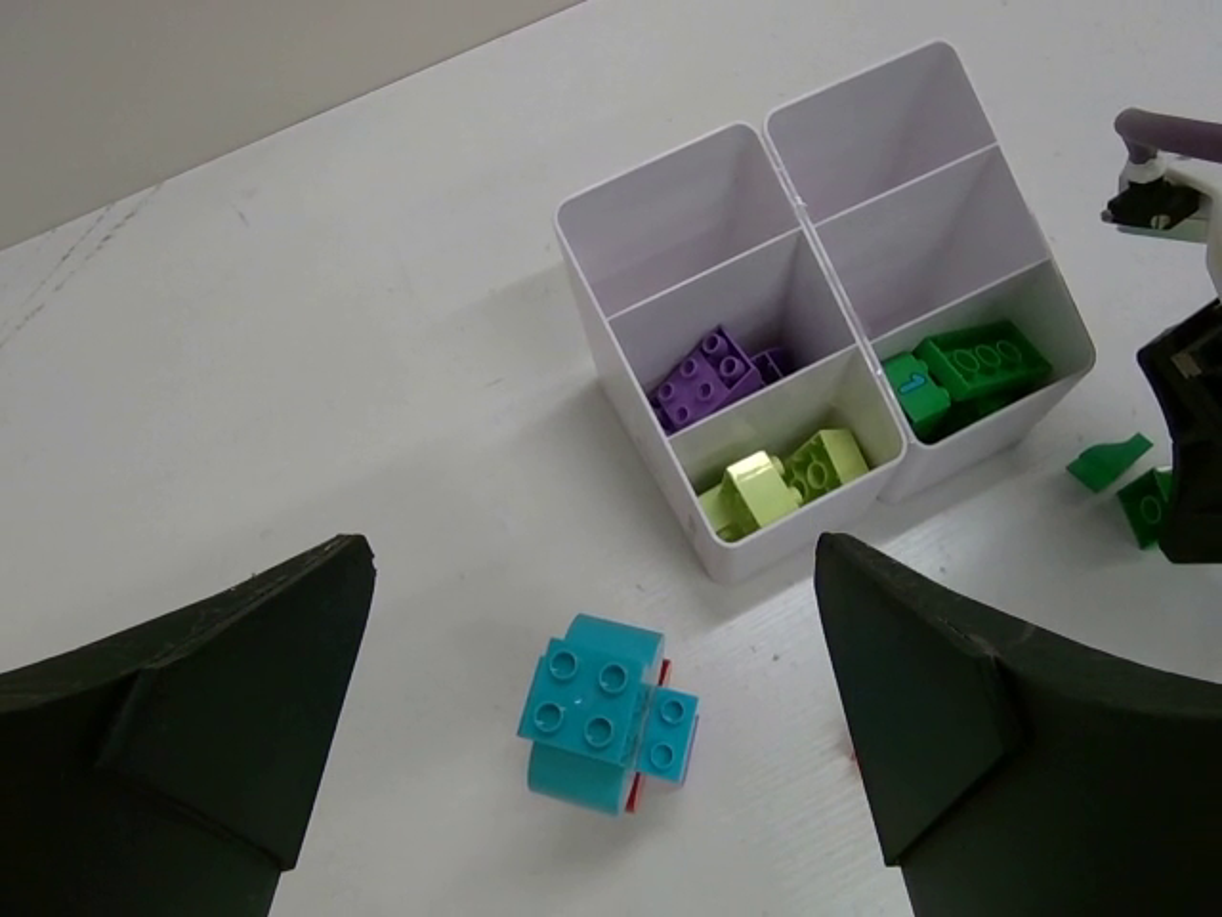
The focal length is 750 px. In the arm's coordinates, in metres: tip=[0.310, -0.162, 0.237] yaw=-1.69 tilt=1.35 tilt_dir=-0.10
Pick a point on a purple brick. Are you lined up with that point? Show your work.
Purple brick: pixel (715, 373)
Going straight down, the gripper lands at: (629, 652)
Error right in the picture: about 0.037 m
Error up in the picture: about 0.140 m
Picture right, in the arm's axes = (cos(yaw), sin(yaw)) = (cos(-1.69), sin(-1.69)) = (-0.119, -0.993)
Picture up, in the arm's axes = (-sin(yaw), cos(yaw)) = (0.993, -0.119)
Move = error right * picture right + error up * picture up = 0.037 * (-0.119, -0.993) + 0.140 * (0.993, -0.119) = (0.135, -0.053) m
Target = tip + move = (0.310, -0.162) + (0.135, -0.053) = (0.445, -0.215) m
Length of the move = sqrt(0.135^2 + (-0.053)^2) = 0.145 m
Lined up (within 0.02 m)? 0.145 >= 0.02, so no
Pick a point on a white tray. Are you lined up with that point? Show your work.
White tray: pixel (854, 234)
Going straight down, the gripper lands at: (629, 652)
Error right in the picture: about 0.101 m
Error up in the picture: about 0.188 m
Picture right, in the arm's axes = (cos(yaw), sin(yaw)) = (cos(-1.69), sin(-1.69)) = (-0.119, -0.993)
Picture up, in the arm's axes = (-sin(yaw), cos(yaw)) = (0.993, -0.119)
Move = error right * picture right + error up * picture up = 0.101 * (-0.119, -0.993) + 0.188 * (0.993, -0.119) = (0.175, -0.123) m
Target = tip + move = (0.310, -0.162) + (0.175, -0.123) = (0.485, -0.285) m
Length of the move = sqrt(0.175^2 + (-0.123)^2) = 0.214 m
Lined up (within 0.02 m)? 0.214 >= 0.02, so no
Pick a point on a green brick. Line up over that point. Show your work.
Green brick: pixel (982, 362)
Going straight down, the gripper lands at: (629, 652)
Error right in the picture: about 0.157 m
Error up in the picture: about 0.141 m
Picture right, in the arm's axes = (cos(yaw), sin(yaw)) = (cos(-1.69), sin(-1.69)) = (-0.119, -0.993)
Picture up, in the arm's axes = (-sin(yaw), cos(yaw)) = (0.993, -0.119)
Move = error right * picture right + error up * picture up = 0.157 * (-0.119, -0.993) + 0.141 * (0.993, -0.119) = (0.121, -0.173) m
Target = tip + move = (0.310, -0.162) + (0.121, -0.173) = (0.431, -0.335) m
Length of the move = sqrt(0.121^2 + (-0.173)^2) = 0.211 m
Lined up before moving (within 0.02 m)? 0.211 >= 0.02, so no
